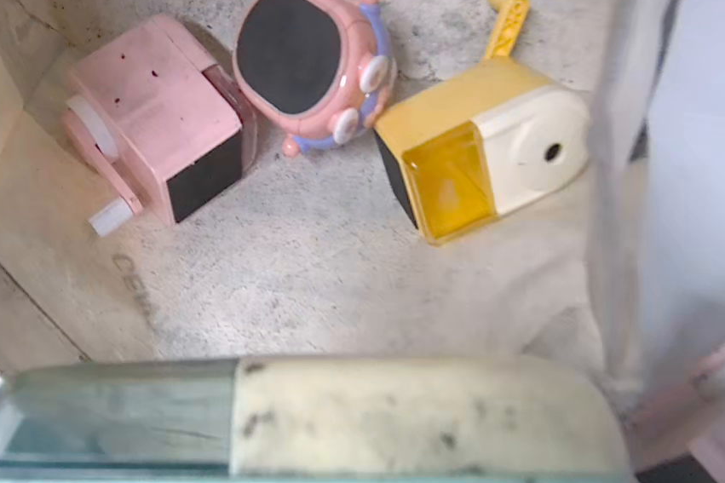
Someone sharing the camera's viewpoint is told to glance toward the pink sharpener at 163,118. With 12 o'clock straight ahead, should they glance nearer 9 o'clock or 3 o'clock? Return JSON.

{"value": "9 o'clock"}

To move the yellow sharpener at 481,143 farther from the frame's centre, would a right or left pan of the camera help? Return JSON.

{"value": "left"}

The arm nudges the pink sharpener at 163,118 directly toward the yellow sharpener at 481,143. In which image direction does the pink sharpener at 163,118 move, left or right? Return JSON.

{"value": "right"}

